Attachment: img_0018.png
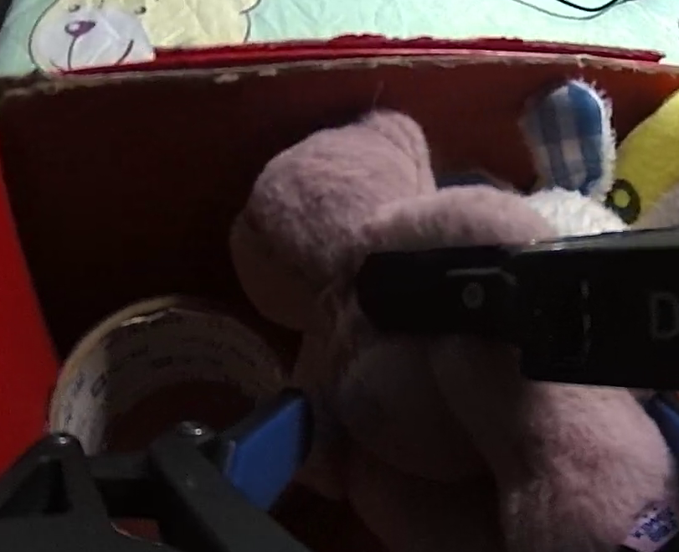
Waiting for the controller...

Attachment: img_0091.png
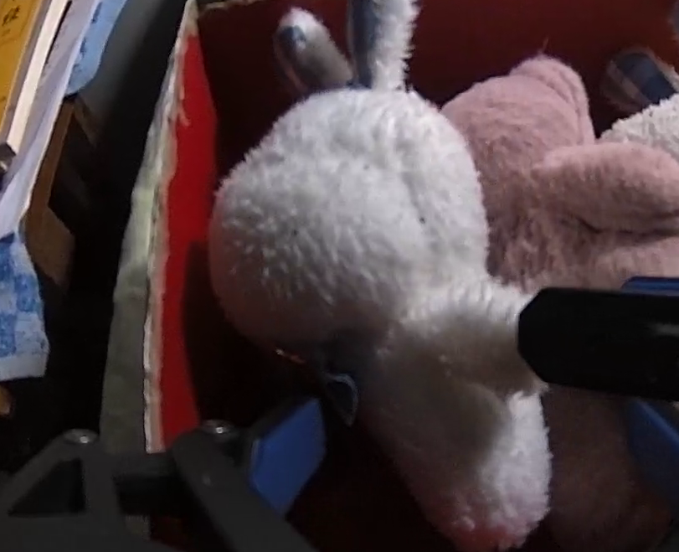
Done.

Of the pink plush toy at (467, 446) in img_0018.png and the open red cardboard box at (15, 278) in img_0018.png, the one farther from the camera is the open red cardboard box.
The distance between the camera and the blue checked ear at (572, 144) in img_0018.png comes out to 19.2 cm.
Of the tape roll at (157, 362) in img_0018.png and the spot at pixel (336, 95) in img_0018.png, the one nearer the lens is the spot at pixel (336, 95) in img_0018.png.
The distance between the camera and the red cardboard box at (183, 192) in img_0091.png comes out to 16.9 cm.
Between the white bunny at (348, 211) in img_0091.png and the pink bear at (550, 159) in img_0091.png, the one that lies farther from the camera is the pink bear.
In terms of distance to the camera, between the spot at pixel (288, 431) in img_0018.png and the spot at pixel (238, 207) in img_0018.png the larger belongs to the spot at pixel (238, 207) in img_0018.png.
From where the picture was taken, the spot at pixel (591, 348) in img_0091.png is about 9.5 cm away.
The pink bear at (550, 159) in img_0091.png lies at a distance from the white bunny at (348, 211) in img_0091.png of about 6.2 cm.
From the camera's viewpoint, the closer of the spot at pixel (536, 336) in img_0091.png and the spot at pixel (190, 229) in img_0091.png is the spot at pixel (536, 336) in img_0091.png.
